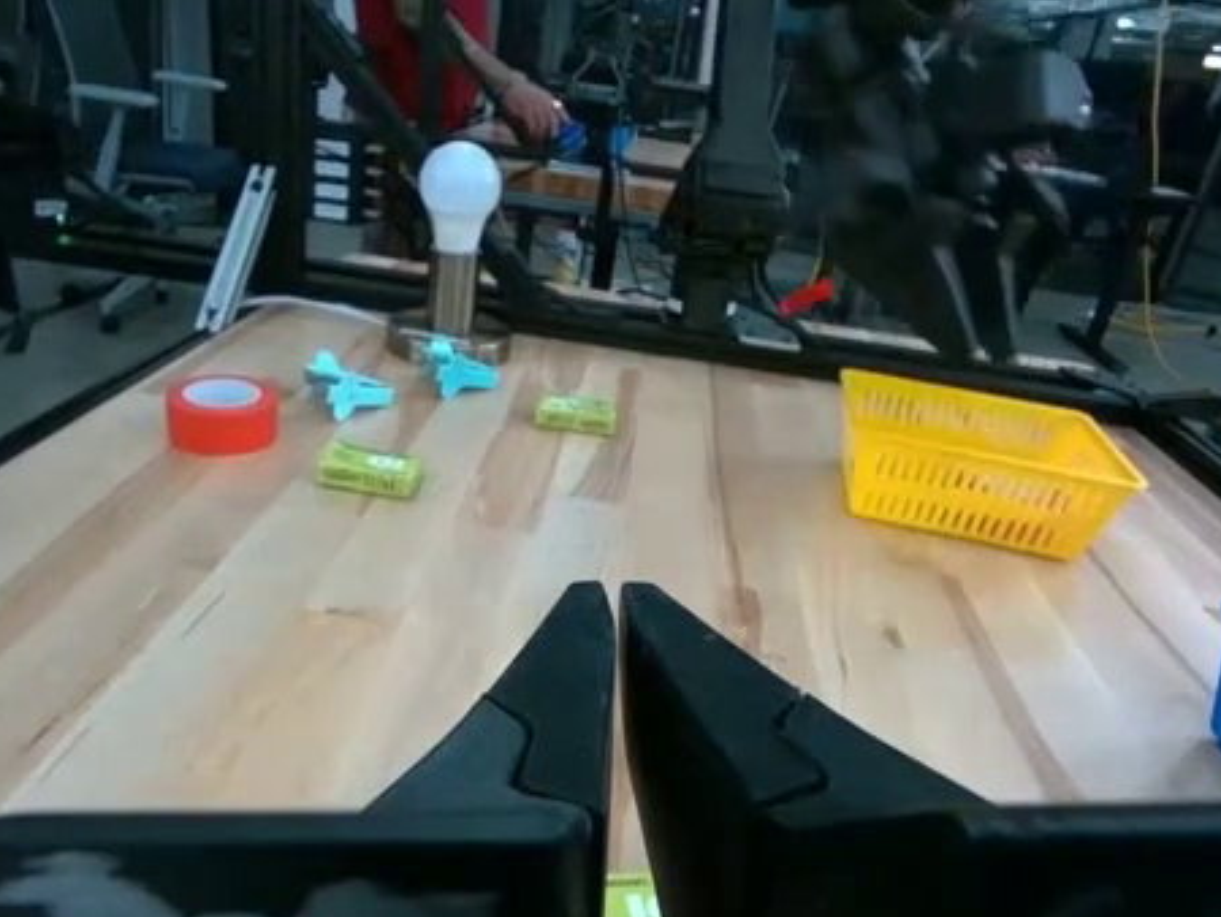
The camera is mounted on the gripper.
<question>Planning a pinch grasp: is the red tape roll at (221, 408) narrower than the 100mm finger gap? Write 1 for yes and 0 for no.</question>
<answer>1</answer>
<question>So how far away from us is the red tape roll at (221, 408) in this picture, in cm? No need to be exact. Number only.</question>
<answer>48</answer>
